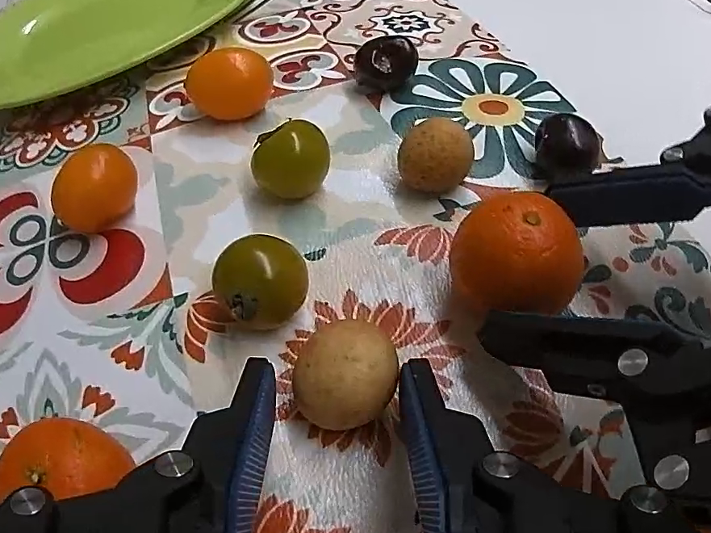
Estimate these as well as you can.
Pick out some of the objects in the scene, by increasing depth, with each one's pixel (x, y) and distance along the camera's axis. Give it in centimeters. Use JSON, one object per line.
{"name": "green cherry tomato", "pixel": [262, 279], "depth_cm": 13.4}
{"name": "orange cherry tomato", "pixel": [97, 184], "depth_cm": 16.2}
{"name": "green cherry tomato", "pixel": [290, 161], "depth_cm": 16.5}
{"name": "orange cherry tomato", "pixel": [226, 84], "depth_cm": 19.4}
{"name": "dark red cherry", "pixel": [385, 64], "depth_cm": 20.7}

